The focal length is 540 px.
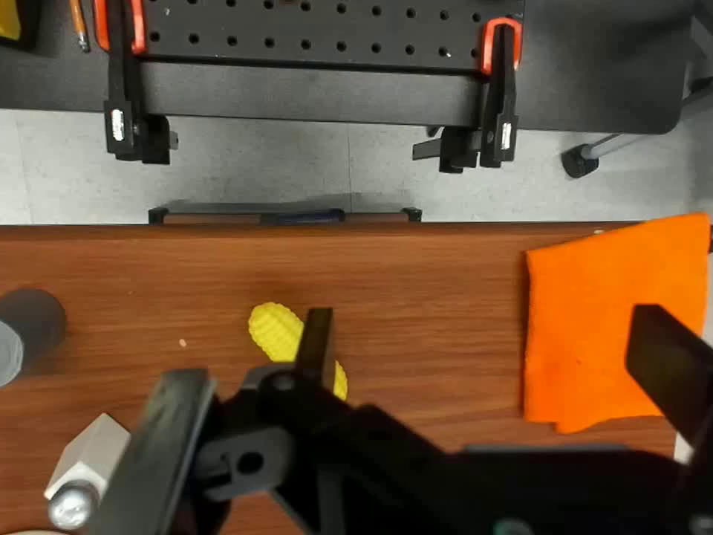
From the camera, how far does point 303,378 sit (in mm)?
118

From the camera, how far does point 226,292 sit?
0.38 m

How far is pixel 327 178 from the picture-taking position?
1.11 metres

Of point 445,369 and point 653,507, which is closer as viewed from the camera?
point 653,507

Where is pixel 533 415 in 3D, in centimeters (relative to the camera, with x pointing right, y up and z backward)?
(14.1, -11.8, -42.5)

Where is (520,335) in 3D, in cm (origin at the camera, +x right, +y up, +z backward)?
(12.7, -5.3, -41.7)

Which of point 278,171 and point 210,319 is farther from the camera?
point 278,171

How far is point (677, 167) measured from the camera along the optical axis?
1.23 m

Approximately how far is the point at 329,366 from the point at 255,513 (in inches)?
12.86

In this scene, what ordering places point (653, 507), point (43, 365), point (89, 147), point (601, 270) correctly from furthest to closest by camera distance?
point (89, 147) → point (601, 270) → point (43, 365) → point (653, 507)

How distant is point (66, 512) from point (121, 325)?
11.4 centimetres

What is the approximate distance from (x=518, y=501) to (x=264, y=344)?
305 millimetres

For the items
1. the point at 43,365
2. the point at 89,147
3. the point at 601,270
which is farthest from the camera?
the point at 89,147

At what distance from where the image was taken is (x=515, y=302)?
41.2 centimetres

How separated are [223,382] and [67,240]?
5.33 inches

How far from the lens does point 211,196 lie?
108.8 cm

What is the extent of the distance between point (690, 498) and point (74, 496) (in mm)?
327

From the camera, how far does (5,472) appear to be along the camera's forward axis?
37.6 cm

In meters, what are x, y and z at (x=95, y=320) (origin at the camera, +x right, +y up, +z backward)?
(-0.170, -0.035, -0.366)

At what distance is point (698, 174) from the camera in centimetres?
124.1

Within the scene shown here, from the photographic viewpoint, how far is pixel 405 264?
391mm

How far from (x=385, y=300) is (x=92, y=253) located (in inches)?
7.67
